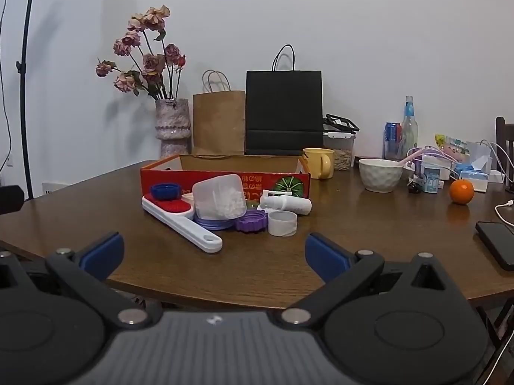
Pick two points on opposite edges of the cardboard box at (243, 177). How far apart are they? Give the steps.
Actual size ≈ 32.1 cm
Endpoints: (140, 176), (309, 178)
Size in the image = √((309 - 140)² + (178 - 176)²) = 169 px
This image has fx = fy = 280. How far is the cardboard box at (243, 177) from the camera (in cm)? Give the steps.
Distance = focal length · actual size / size in the image = 280 · 32.1 / 169 = 53.2 cm
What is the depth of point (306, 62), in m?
0.902
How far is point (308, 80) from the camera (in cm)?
81.4
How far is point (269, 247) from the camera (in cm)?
35.7
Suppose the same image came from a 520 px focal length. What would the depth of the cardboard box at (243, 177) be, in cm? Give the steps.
Distance = focal length · actual size / size in the image = 520 · 32.1 / 169 = 98.8 cm
